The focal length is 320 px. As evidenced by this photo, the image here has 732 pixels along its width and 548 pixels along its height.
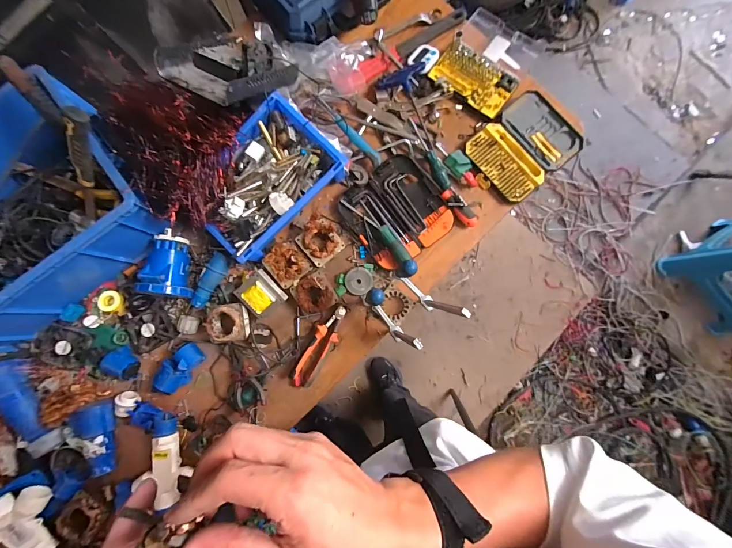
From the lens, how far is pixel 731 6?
5.546 ft

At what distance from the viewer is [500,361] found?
1398 mm

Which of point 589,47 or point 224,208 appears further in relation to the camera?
point 589,47

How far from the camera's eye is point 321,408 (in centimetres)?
138.8

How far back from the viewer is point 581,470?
0.276 metres

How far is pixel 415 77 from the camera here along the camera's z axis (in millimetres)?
757

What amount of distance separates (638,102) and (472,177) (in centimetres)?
163.0

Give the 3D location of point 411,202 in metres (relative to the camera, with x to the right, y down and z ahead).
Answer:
(0.104, -0.163, 0.745)

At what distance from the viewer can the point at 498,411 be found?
4.537 feet

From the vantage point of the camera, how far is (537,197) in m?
1.509

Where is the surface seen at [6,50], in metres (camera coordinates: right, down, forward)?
(-0.704, -0.437, 0.635)

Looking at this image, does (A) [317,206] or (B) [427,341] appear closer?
(A) [317,206]

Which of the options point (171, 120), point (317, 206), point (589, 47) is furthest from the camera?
point (589, 47)

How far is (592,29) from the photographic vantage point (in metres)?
1.663

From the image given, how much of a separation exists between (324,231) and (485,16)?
26.60 inches

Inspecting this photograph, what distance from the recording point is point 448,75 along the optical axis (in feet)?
2.546

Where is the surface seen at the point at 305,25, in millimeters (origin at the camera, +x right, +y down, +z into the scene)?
(-134, -554, 723)

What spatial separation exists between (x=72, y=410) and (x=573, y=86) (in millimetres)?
2277

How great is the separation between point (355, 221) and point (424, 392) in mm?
933

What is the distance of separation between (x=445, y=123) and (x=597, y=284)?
113.5 centimetres

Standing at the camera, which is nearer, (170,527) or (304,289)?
(170,527)

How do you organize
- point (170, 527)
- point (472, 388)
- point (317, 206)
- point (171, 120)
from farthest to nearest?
point (472, 388), point (317, 206), point (171, 120), point (170, 527)

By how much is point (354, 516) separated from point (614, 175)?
189.8cm
